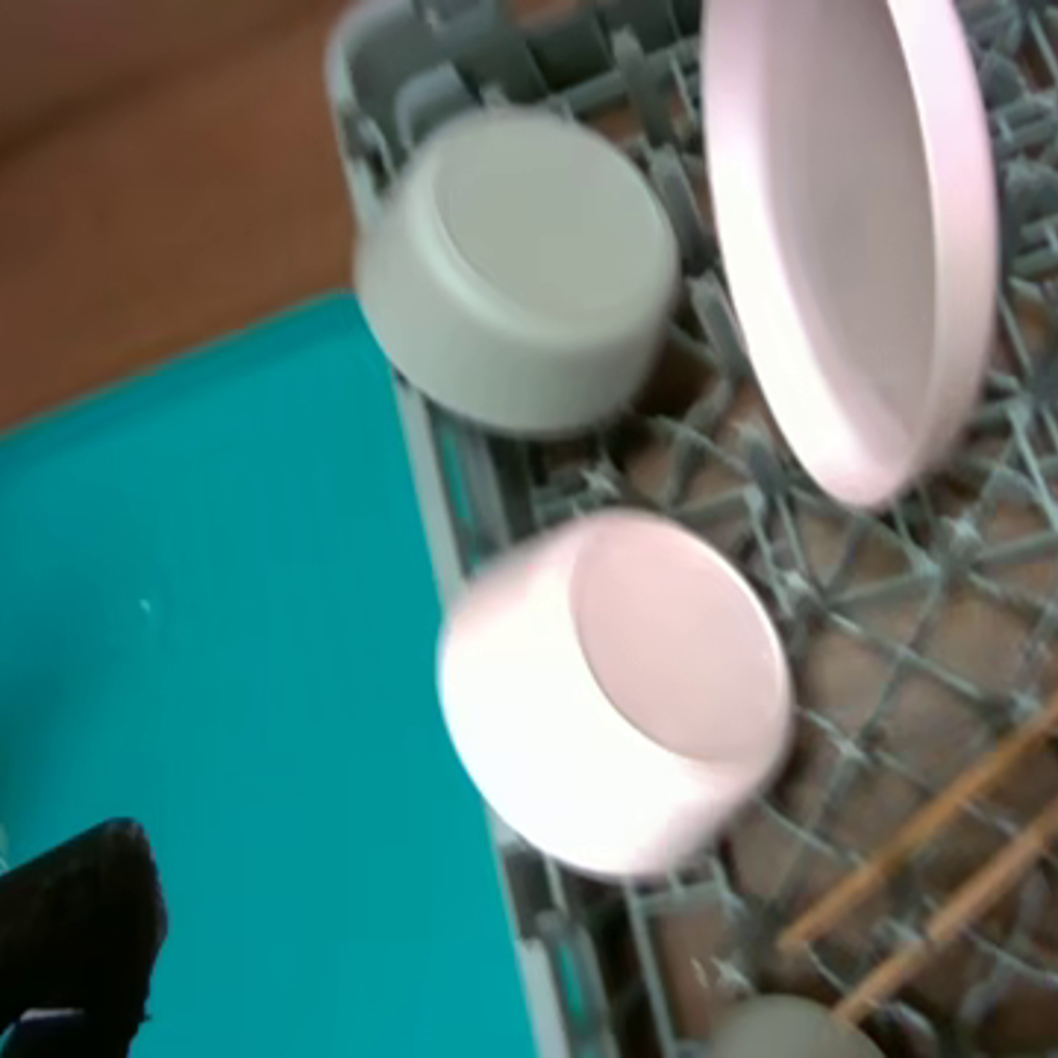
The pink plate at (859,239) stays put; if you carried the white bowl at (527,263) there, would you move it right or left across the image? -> right
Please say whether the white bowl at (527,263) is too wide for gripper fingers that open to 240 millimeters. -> no
